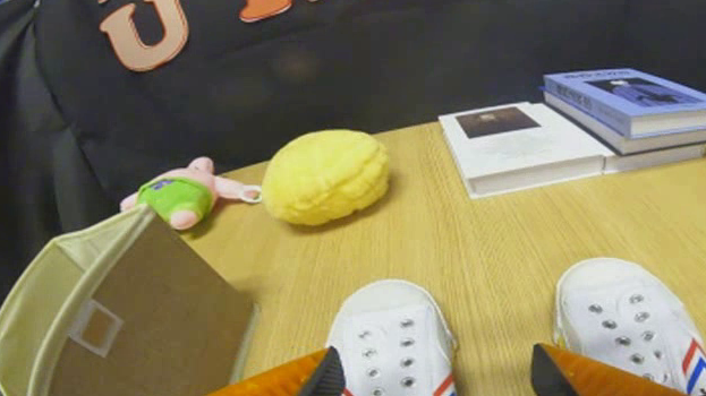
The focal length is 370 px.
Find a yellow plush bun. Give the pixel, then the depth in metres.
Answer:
[326,178], 0.388 metres

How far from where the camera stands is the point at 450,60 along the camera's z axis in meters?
0.699

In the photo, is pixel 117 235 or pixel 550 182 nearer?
pixel 117 235

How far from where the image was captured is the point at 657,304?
5.96 inches

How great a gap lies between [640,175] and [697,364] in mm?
292

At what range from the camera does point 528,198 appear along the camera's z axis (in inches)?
14.01

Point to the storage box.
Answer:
(98, 337)

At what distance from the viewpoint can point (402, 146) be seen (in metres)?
0.595

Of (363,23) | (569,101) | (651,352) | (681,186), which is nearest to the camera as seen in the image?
(651,352)

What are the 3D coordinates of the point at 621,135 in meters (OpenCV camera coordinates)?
(0.278, -0.085, 0.314)

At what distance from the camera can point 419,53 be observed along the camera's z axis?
699mm

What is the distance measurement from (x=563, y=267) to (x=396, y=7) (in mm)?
645

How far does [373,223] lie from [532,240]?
0.177 meters

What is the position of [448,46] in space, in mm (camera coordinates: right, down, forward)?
(176, -357, 682)

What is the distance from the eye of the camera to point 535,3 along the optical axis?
1.950ft

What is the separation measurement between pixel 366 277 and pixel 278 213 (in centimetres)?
14.3

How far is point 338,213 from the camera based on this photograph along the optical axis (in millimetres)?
410

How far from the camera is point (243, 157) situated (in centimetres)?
88.8

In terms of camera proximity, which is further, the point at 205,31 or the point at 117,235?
the point at 205,31
